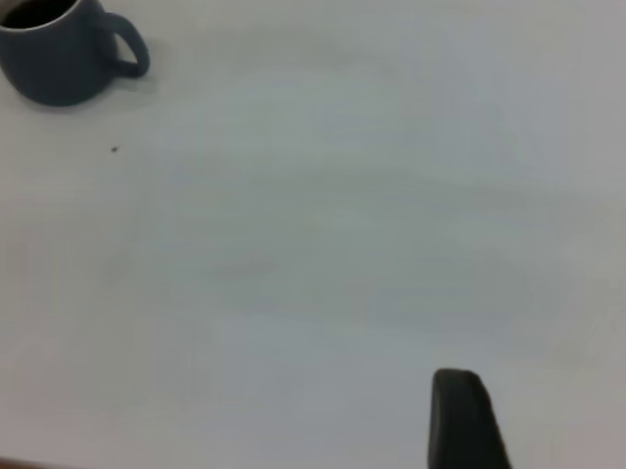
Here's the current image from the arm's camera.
The distance between the lens and the point at (303, 432) is 0.46 m.
The camera sees the cup @ (51, 57) at a depth of 0.54 m.
The estimated distance from the point at (190, 455) to the cup @ (51, 57) is 0.31 m.
The camera depth at the point at (200, 279) is 0.51 m.
Measured in 3D, the distance from the point at (420, 135) to the point at (200, 279) is 0.21 m.
The Euclidean distance from the point at (291, 267) to the point at (303, 432) measures 0.12 m.
In this image, the depth of the point at (397, 255) is roughly 0.52 m.
The point at (190, 455) appears at a camera distance of 0.45 m.
